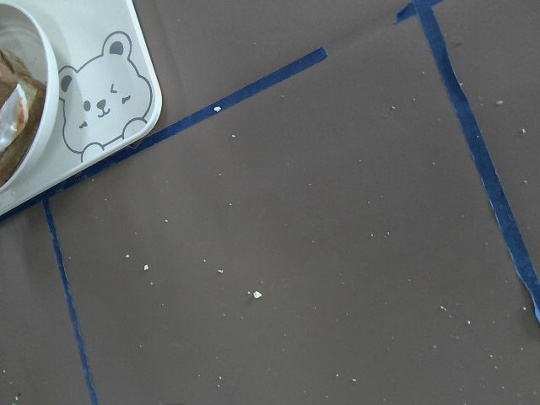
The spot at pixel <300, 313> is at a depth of 30.7 centimeters.
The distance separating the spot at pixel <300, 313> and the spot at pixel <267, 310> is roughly 2.8 centimeters.
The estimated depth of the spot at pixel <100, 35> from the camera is 38.0 centimeters.
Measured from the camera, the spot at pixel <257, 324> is 32.1 centimeters away.
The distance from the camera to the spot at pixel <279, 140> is 31.3 centimeters.
